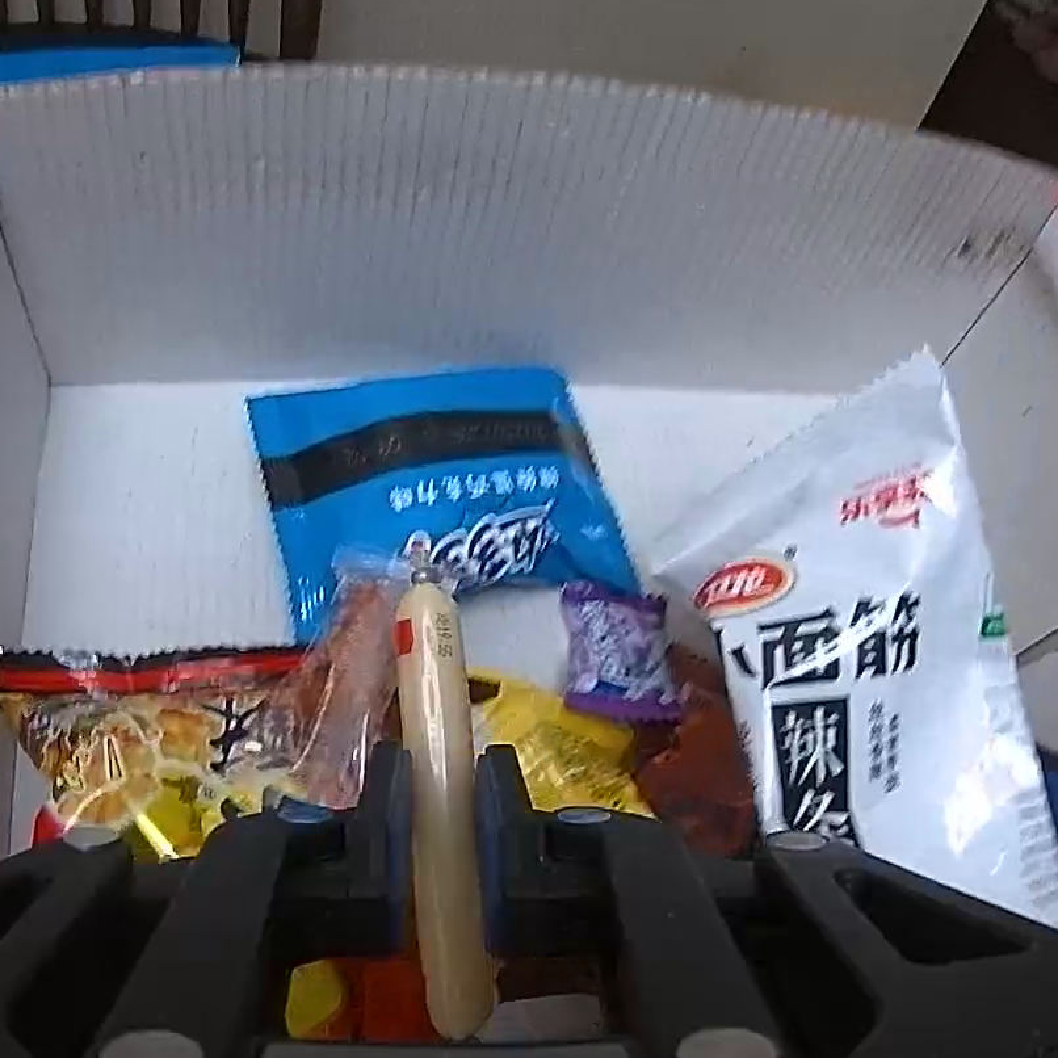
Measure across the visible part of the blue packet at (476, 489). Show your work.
Physical size ≈ 8.4 cm
Edges: (273, 518), (596, 472)
Size in the image = √((596 - 273)² + (518 - 472)²) = 326 px
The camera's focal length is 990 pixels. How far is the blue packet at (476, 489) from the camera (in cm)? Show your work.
Depth = focal length · physical size / size in the image = 990 · 8.4 / 326 = 25.5 cm
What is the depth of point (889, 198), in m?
0.221
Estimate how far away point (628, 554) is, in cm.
25.7
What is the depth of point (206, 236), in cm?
22.0
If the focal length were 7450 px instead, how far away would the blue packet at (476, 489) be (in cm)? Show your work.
Depth = focal length · physical size / size in the image = 7450 · 8.4 / 326 = 192.0 cm
